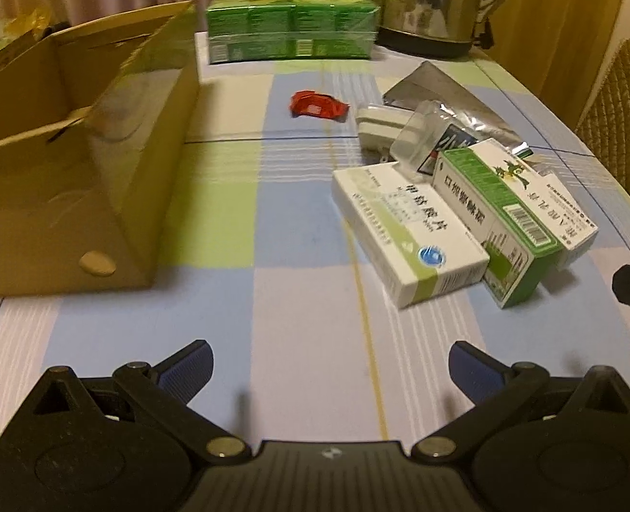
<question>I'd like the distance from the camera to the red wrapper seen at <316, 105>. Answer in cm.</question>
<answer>38.1 centimeters</answer>
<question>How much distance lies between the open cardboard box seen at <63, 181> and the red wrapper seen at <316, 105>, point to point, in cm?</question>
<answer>29.8 centimeters</answer>
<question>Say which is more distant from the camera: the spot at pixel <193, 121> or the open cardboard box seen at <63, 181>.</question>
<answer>the spot at pixel <193, 121></answer>
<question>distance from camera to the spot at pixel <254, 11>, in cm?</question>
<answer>43.5 centimeters</answer>
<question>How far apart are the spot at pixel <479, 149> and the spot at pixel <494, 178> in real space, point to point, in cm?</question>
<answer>3.7 centimeters</answer>
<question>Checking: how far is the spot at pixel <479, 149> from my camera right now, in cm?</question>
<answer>25.8 centimeters</answer>
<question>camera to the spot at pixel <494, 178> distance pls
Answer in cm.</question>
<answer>23.6 centimeters</answer>
